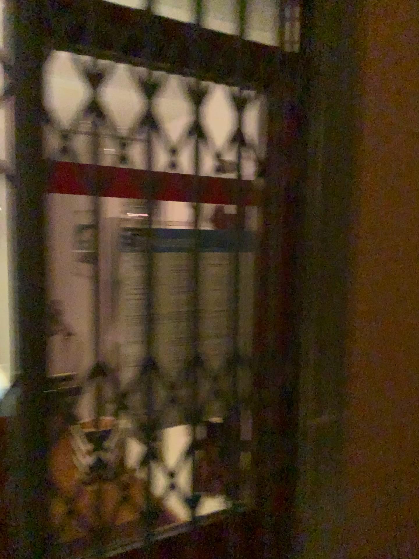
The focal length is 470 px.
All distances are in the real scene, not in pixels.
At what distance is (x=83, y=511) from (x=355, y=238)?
106cm

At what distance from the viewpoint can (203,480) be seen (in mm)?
1301

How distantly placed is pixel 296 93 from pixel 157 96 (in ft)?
2.38

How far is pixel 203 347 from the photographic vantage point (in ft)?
4.66

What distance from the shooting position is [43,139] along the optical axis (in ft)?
3.37

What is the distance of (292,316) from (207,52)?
811 mm

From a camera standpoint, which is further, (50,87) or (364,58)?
(364,58)

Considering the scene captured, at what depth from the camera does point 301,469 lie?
1.49 m

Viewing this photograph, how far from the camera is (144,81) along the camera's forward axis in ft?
5.82

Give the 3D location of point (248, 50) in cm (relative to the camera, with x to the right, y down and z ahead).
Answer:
(11, -62, 130)

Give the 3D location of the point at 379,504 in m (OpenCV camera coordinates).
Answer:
(0.59, 0.79, 1.60)

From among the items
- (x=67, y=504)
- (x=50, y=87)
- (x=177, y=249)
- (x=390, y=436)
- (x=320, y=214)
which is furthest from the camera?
(x=390, y=436)

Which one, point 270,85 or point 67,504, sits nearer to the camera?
point 67,504

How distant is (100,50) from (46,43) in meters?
0.15

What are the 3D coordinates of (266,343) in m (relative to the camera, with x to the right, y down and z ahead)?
(0.18, 0.22, 1.46)

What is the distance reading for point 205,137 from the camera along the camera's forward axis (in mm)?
2055

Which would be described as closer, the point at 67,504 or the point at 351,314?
the point at 67,504

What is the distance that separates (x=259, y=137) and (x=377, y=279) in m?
0.60

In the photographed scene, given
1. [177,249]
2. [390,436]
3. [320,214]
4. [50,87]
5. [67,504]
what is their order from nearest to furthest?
[50,87]
[67,504]
[177,249]
[320,214]
[390,436]

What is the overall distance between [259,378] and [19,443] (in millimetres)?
685

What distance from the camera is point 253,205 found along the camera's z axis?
1367 millimetres

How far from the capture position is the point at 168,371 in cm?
130

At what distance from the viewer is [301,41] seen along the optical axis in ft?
4.65
